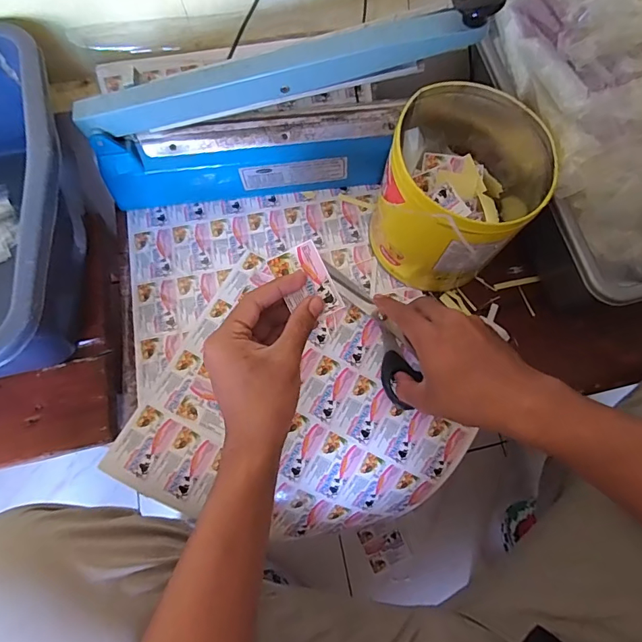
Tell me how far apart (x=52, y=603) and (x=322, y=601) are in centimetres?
26.1

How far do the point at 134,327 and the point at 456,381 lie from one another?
1.148 ft

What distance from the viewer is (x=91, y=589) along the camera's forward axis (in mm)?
323

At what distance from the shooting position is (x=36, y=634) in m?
0.310

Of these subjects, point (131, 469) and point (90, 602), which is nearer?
point (90, 602)

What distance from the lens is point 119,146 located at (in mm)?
457

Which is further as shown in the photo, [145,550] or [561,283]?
[561,283]

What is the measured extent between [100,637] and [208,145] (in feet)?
1.448

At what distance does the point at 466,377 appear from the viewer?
0.345 m

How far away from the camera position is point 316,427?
45.6cm

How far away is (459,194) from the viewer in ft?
1.524

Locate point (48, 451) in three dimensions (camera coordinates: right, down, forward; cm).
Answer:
(-27.4, 13.2, 46.2)

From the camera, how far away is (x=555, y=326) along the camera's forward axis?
0.484 meters

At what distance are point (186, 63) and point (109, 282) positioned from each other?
281 millimetres

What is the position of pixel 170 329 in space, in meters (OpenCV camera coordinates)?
(-0.165, 0.008, 0.491)

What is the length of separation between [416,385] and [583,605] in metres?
0.245

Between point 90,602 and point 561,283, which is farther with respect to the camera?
point 561,283

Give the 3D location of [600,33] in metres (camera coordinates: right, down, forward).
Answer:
(0.252, -0.259, 0.371)

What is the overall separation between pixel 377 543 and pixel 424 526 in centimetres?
7.9

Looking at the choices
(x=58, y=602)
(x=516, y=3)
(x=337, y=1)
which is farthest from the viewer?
(x=337, y=1)

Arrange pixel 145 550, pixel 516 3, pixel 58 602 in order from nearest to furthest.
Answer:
pixel 58 602 → pixel 145 550 → pixel 516 3

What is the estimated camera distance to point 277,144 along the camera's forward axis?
0.477m

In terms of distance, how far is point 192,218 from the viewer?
1.746ft
